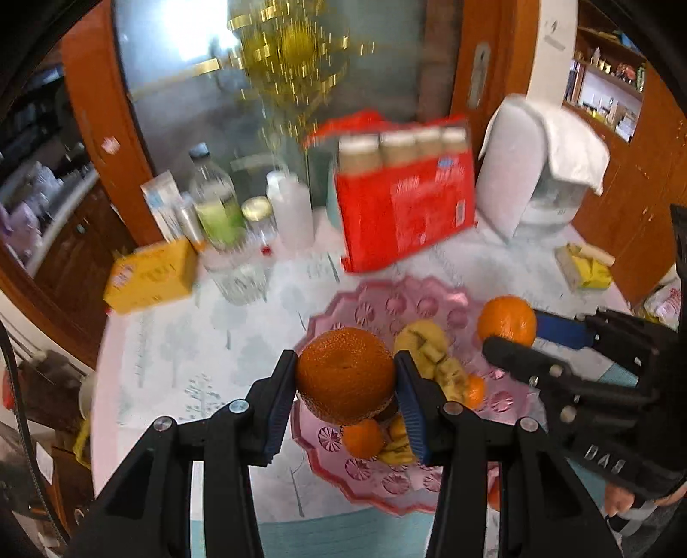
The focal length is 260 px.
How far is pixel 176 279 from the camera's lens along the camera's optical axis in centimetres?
36.0

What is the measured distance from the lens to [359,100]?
1.275 ft

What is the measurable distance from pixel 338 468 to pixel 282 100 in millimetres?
522

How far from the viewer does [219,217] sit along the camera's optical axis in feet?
1.231

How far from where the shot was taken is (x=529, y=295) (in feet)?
1.282

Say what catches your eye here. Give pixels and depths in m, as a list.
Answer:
- scalloped pink plate (378, 305): 0.329 m

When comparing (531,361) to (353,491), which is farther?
(353,491)

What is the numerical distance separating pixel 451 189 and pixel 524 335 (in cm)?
33.6

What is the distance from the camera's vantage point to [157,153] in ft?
1.151

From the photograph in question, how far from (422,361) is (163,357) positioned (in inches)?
14.31

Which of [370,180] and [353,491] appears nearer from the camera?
[353,491]

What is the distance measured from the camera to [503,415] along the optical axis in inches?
9.24

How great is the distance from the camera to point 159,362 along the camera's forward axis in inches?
12.63

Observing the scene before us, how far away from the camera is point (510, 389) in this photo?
0.249 m

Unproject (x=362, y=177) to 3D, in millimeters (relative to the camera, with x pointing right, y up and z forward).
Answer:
(26, 143, 312)

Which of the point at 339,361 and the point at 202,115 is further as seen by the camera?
the point at 202,115

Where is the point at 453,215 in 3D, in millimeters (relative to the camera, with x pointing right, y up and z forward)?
(194, 131, 417)

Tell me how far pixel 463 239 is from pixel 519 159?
19.6 cm
